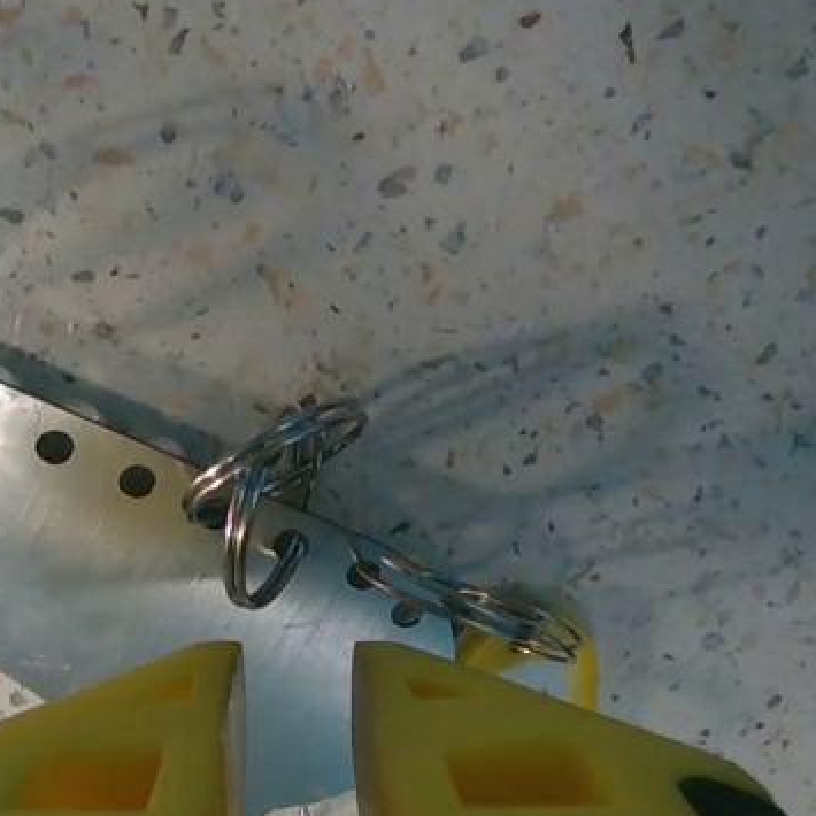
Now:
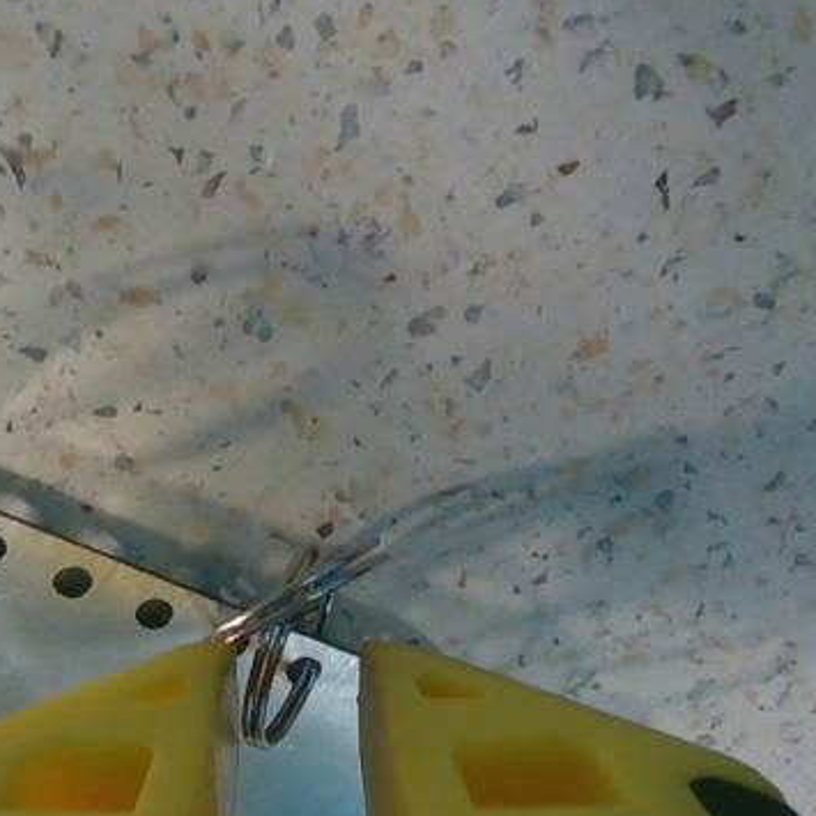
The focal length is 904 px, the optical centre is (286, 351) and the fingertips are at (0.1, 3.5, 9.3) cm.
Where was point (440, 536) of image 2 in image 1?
[425, 412]
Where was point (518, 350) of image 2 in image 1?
[492, 212]
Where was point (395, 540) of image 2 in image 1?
[379, 416]
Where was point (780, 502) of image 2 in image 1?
[773, 377]
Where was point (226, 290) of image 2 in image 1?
[196, 150]
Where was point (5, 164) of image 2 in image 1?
out of view
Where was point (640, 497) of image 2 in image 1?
[627, 370]
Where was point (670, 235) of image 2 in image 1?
[638, 90]
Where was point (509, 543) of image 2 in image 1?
[495, 420]
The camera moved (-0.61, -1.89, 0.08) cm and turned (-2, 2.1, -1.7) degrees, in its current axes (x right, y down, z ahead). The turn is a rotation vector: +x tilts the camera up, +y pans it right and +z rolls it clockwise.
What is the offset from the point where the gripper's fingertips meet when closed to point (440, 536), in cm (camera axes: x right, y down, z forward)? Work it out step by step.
Match in image 1: (425, 412)
Lens distortion: small
Without the rotation = (425, 412) rotated by (2, -2.1, 1.7) degrees = (390, 384)
Parallax in y = 384 - 536 = -152 px
Pixels from centre = 384 - 351 = 33 px
Depth = (focal length · move down - pixels from centre · move ahead) / parallax = (904 · (-1.89) - 33 · 0.08) / (-152) = (-1708.56 - 2.64) / (-152) = -1711.2 / (-152) = 11.3 cm
Right of the camera = (x - centre x) · depth / focal length = (440 - 286) · 11.3 / 904 = 1.9 cm
Down from the camera = (y - centre y) · depth / focal length = (536 - 351) · 11.3 / 904 = 2.3 cm
From the fingertips = (right, down, depth) - fingertips = (1.9, 2.3, 11.3) - (0.1, 3.5, 9.3) = (1.8, -1.2, 2.0) cm
Between the fingers? no
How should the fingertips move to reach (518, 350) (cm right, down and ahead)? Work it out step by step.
Match in image 1: (492, 212)
Lens distortion: small
Without the rotation = (492, 212) rotated by (2, -2.1, 1.7) degrees = (463, 186)
Parallax in y = 186 - 350 = -164 px
Pixels from centre = 186 - 351 = -165 px
Depth = (focal length · move down - pixels from centre · move ahead) / parallax = (904 · (-1.89) - (-165) · 0.08) / (-164) = (-1708.56 - (-13.2)) / (-164) = -1695.36 / (-164) = 10.3 cm
Right of the camera = (x - centre x) · depth / focal length = (518 - 286) · 10.3 / 904 = 2.6 cm
Down from the camera = (y - centre y) · depth / focal length = (350 - 351) · 10.3 / 904 = 0.0 cm
From the fingertips = (right, down, depth) - fingertips = (2.6, 0.0, 10.3) - (0.1, 3.5, 9.3) = (2.5, -3.5, 1.0) cm
Between the fingers? no
